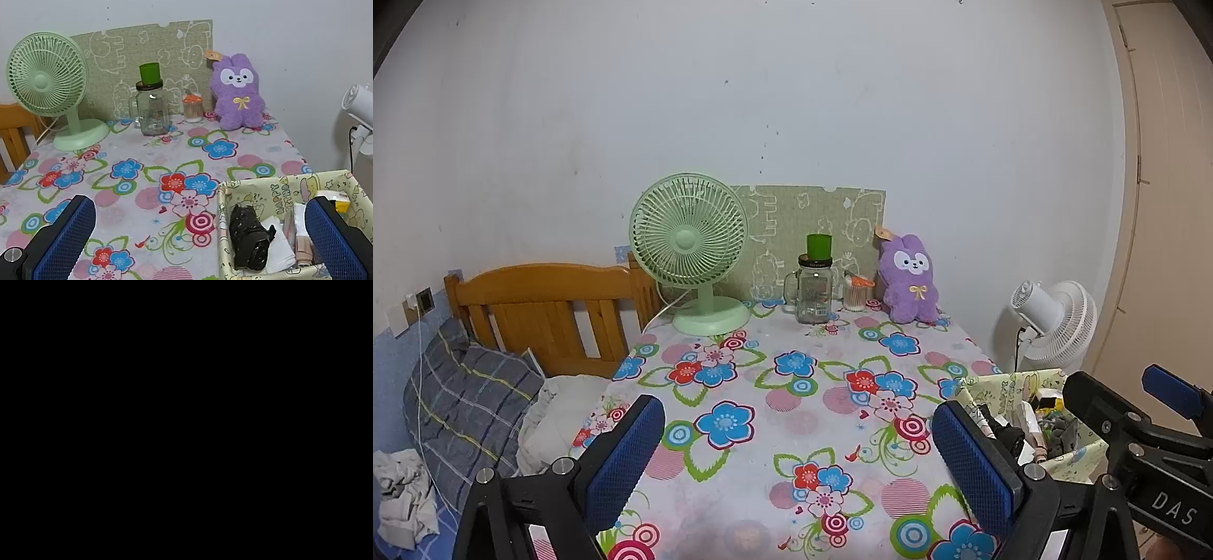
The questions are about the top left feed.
the purple plush rabbit at (238, 92) how wide

about 12.5 cm

What's the z-distance of the purple plush rabbit at (238, 92) from the camera?

about 69.4 cm

